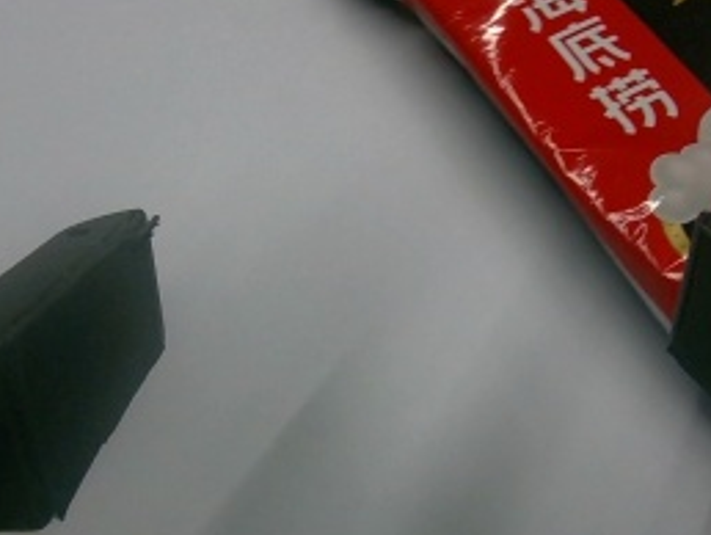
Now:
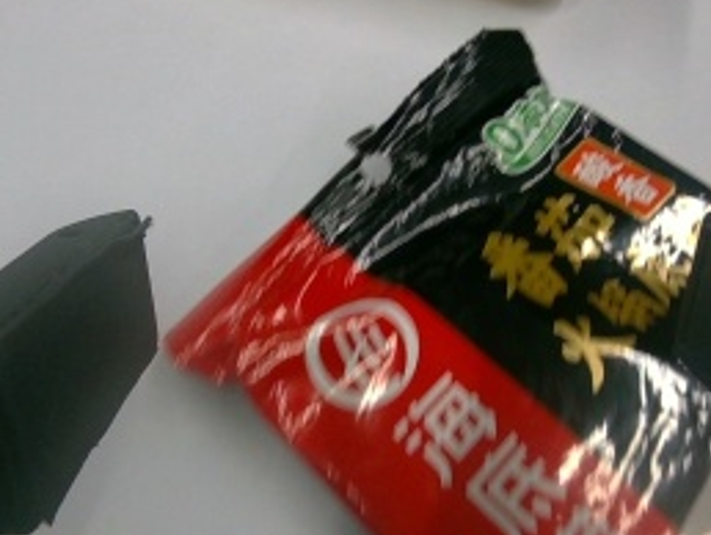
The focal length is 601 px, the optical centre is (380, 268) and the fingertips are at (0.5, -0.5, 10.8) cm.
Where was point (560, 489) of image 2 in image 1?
[626, 55]
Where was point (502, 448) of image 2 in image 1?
[587, 21]
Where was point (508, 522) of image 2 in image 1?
[577, 62]
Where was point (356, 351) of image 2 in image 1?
out of view
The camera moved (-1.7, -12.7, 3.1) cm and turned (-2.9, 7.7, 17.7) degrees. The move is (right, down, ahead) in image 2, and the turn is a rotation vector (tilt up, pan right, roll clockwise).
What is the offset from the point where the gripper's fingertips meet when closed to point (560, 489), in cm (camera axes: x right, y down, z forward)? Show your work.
In image 1: (626, 55)
Lens distortion: small
Without the rotation = (626, 55) rotated by (2.9, -7.7, -17.7) degrees = (463, -23)
Shift in y = -23 - 489 = -512 px
Pixels from centre = -23 - 268 = -291 px
Depth = (focal length * move down - pixels from centre * move ahead) / shift = (601 * (-12.7) - (-291) * 3.1) / (-512) = (-7632.7 - (-902.1)) / (-512) = -6730.6 / (-512) = 13.1 cm
Right of the camera = (x - centre x) * depth / focal length = (560 - 380) * 13.1 / 601 = 3.9 cm
Down from the camera = (y - centre y) * depth / focal length = (489 - 268) * 13.1 / 601 = 4.8 cm
Offset = (right, down, depth) - fingertips = (3.9, 4.8, 13.1) - (0.5, -0.5, 10.8) = (3.4, 5.3, 2.3) cm
Between the fingers? no
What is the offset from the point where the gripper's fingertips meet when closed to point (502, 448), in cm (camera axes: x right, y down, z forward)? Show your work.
In image 1: (587, 21)
Lens distortion: small
Without the rotation = (587, 21) rotated by (2.9, -7.7, -17.7) degrees = (417, -47)
Shift in y = -47 - 448 = -495 px
Pixels from centre = -47 - 268 = -315 px
Depth = (focal length * move down - pixels from centre * move ahead) / shift = (601 * (-12.7) - (-315) * 3.1) / (-495) = (-7632.7 - (-976.5)) / (-495) = -6656.2 / (-495) = 13.4 cm
Right of the camera = (x - centre x) * depth / focal length = (502 - 380) * 13.4 / 601 = 2.7 cm
Down from the camera = (y - centre y) * depth / focal length = (448 - 268) * 13.4 / 601 = 4.0 cm
Offset = (right, down, depth) - fingertips = (2.7, 4.0, 13.4) - (0.5, -0.5, 10.8) = (2.2, 4.5, 2.6) cm
Between the fingers? no
